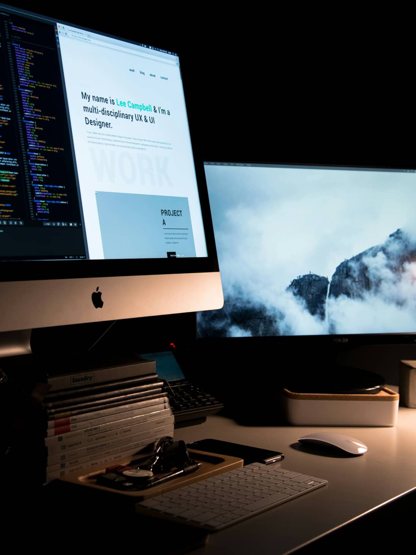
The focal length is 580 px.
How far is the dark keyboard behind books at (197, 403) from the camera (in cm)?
106.2
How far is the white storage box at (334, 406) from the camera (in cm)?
109.7
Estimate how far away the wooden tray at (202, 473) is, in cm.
73.0
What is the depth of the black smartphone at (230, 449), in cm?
87.5
